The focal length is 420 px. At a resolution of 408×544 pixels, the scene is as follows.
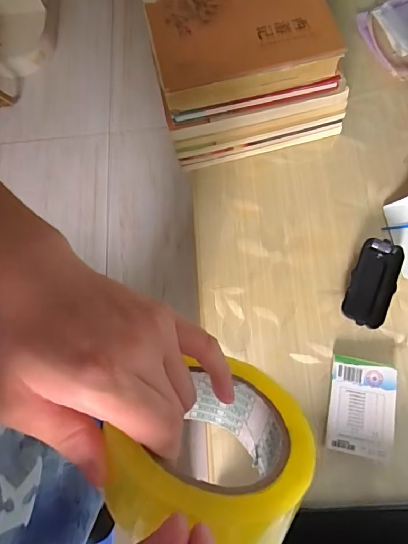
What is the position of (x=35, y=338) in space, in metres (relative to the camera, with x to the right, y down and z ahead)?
(-0.079, 0.031, 0.207)

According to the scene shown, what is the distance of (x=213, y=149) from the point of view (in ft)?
1.83

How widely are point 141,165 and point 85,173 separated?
0.18m

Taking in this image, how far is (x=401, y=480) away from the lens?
47.4 centimetres

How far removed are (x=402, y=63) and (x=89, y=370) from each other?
641 mm

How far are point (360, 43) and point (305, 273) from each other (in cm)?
39.2

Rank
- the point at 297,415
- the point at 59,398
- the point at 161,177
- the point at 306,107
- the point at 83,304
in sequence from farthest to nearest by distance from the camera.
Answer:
1. the point at 161,177
2. the point at 306,107
3. the point at 297,415
4. the point at 83,304
5. the point at 59,398

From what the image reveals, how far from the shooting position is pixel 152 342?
0.726ft

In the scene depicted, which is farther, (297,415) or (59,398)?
(297,415)

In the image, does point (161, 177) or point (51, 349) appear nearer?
point (51, 349)

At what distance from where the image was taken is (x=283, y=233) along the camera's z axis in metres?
0.56

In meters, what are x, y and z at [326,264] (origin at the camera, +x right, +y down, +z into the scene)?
(0.160, -0.011, 0.544)

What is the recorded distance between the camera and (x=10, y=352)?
20.7 centimetres

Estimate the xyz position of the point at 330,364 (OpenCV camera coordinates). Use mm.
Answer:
(153, 111, 514)

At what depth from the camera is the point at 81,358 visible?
199mm

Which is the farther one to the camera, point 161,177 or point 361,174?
point 161,177

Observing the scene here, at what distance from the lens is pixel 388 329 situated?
0.52 m

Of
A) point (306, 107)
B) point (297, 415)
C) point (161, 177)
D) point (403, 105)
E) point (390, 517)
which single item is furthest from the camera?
point (161, 177)

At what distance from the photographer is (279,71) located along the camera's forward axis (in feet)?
1.52

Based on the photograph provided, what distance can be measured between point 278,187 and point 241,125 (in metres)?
0.10

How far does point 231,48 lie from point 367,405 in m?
0.44

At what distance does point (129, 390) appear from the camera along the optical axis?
7.84 inches

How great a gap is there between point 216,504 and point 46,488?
0.435 feet
